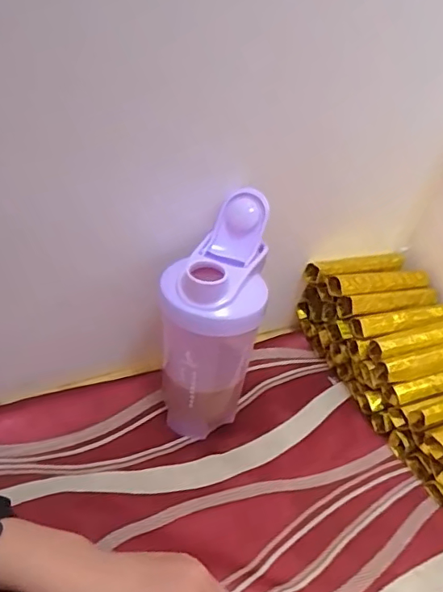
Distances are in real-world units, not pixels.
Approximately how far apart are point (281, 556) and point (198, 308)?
201mm

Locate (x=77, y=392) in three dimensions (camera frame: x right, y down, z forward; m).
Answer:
(-0.137, 0.092, 0.500)

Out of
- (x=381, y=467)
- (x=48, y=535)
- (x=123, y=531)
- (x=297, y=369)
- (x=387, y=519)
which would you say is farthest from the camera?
(x=297, y=369)

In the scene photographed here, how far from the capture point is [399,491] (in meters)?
0.47

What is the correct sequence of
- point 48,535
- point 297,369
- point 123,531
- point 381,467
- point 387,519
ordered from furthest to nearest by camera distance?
point 297,369
point 381,467
point 387,519
point 123,531
point 48,535

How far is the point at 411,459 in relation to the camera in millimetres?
490

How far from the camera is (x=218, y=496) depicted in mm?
438

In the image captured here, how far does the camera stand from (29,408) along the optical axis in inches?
18.63

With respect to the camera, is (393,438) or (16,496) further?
(393,438)

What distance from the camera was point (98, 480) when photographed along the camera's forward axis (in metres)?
0.44

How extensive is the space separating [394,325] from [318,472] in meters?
0.17

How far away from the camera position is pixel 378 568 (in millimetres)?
404

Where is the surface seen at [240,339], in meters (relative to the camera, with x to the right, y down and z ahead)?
(0.015, 0.034, 0.414)

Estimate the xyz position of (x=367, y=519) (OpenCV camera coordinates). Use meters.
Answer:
(0.122, 0.187, 0.438)

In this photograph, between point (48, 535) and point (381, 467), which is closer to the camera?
point (48, 535)

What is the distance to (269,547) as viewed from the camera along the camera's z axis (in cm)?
40.6

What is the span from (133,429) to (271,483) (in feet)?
0.44

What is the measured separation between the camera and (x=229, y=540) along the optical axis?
40.7 cm

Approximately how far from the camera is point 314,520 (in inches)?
16.96

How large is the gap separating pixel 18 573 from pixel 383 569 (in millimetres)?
267

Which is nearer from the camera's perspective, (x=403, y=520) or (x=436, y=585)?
(x=436, y=585)

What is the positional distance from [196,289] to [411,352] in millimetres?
238

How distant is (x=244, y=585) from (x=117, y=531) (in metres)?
0.10
